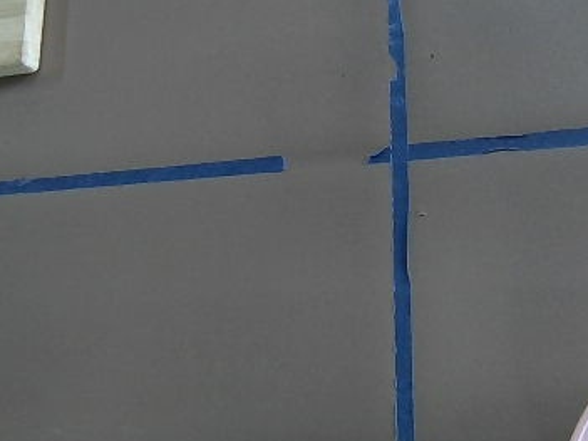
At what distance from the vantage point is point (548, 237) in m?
0.419

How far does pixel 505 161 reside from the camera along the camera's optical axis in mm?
434

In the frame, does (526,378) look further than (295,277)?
No

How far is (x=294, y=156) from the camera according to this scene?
1.564 ft

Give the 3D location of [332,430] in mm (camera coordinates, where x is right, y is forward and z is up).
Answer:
(22, 440, -118)

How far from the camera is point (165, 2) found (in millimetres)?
527

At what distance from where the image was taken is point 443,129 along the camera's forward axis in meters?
0.449

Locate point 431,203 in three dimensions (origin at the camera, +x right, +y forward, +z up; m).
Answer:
(0.079, 0.444, 0.010)

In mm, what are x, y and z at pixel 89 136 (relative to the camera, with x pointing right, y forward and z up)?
(-138, 528, 57)

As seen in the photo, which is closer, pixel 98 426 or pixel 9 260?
pixel 98 426

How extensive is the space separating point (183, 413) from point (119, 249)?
11.3cm

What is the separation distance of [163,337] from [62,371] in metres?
0.074

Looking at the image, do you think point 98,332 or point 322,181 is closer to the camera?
point 322,181

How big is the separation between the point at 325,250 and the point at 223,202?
0.246 ft

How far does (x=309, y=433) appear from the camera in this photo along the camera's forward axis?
444mm

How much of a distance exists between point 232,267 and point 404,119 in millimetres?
138

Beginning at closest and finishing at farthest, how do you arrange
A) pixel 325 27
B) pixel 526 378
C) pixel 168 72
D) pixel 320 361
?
1. pixel 526 378
2. pixel 320 361
3. pixel 325 27
4. pixel 168 72

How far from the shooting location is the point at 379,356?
43.8cm

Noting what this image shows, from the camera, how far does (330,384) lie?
0.444 meters

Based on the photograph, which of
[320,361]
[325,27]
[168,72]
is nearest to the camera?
[320,361]

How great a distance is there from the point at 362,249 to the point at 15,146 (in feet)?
0.859

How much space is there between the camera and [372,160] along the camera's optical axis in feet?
1.508

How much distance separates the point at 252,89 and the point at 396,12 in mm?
102
